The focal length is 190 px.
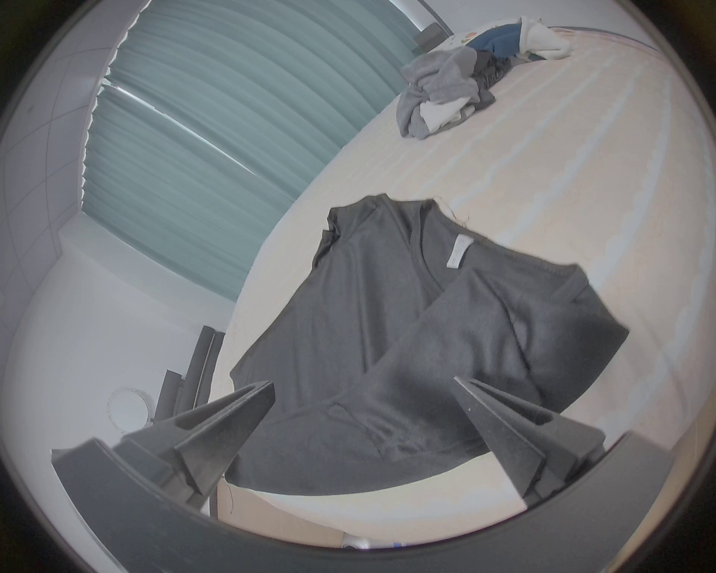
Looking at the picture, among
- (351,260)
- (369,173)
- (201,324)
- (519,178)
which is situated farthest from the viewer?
(201,324)

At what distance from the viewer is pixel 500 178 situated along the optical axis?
16.5 cm

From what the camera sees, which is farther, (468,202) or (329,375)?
(329,375)

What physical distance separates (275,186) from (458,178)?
5.338ft

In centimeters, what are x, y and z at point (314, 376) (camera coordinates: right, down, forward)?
(-5.7, 11.7, 23.8)

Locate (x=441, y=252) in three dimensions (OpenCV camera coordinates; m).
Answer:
(0.085, -0.035, 0.185)

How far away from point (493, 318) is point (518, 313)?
19 millimetres

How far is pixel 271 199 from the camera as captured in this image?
149.9cm

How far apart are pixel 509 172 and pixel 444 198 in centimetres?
8.3

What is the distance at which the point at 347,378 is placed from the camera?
0.20 metres

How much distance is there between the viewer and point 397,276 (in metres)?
0.21

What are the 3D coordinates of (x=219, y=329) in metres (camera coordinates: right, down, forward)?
(-1.767, 0.544, 2.126)

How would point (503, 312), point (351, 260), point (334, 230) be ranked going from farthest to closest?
point (334, 230) → point (351, 260) → point (503, 312)

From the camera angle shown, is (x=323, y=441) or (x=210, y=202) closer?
(x=323, y=441)

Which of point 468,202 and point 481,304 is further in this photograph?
point 468,202

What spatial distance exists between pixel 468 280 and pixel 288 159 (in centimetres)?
165.7

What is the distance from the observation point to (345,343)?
0.732 ft

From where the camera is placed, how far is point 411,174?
29.9 cm

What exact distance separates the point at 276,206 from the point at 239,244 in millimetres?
618

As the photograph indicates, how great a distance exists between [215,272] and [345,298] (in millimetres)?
2450

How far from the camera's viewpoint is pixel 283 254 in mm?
699

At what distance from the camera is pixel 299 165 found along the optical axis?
1.34 m

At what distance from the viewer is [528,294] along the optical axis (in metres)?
0.11
